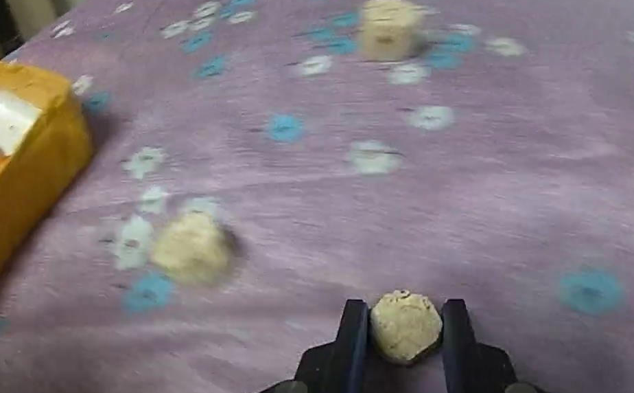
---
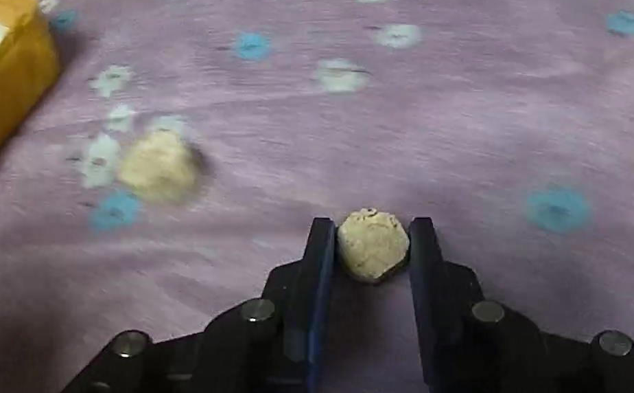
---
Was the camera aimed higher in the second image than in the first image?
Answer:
no
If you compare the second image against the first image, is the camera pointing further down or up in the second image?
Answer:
down
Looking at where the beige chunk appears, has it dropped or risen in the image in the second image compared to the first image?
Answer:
risen
